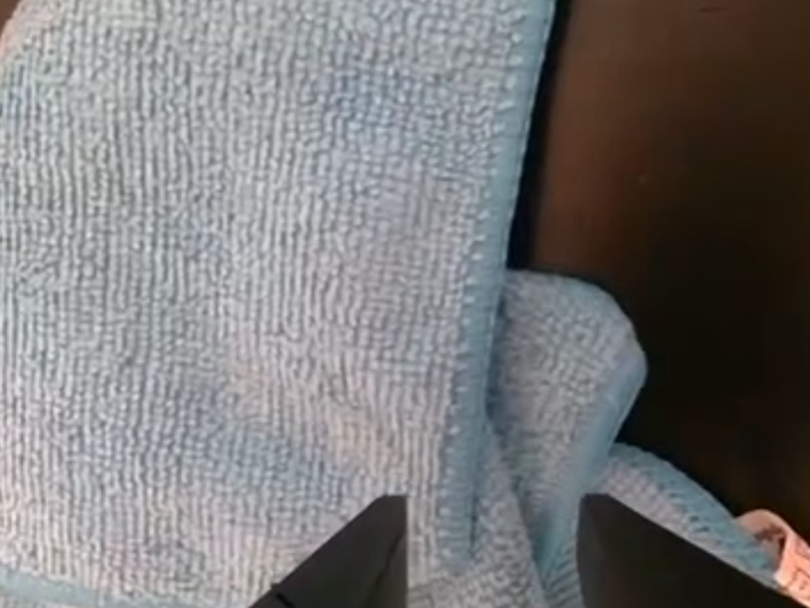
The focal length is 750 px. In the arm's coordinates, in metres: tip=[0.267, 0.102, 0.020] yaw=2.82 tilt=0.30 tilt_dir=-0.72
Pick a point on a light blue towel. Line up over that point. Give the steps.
Light blue towel: at (221, 343)
Where the gripper would land: (512, 504)
Error right in the picture ≈ -0.050 m
Error up in the picture ≈ 0.026 m
Picture right, in the arm's axes = (cos(yaw), sin(yaw)) = (cos(2.82), sin(2.82)) = (-0.949, 0.316)
Picture up, in the arm's axes = (-sin(yaw), cos(yaw)) = (-0.316, -0.949)
Move = error right * picture right + error up * picture up = -0.050 * (-0.949, 0.316) + 0.026 * (-0.316, -0.949) = (0.039, -0.040) m
Goal = tip + move = (0.267, 0.102) + (0.039, -0.040) = (0.306, 0.062) m
Distance to move = sqrt(0.039^2 + (-0.040)^2) = 0.056 m
Lined up before the move (within 0.02 m)? 0.056 >= 0.02, so no
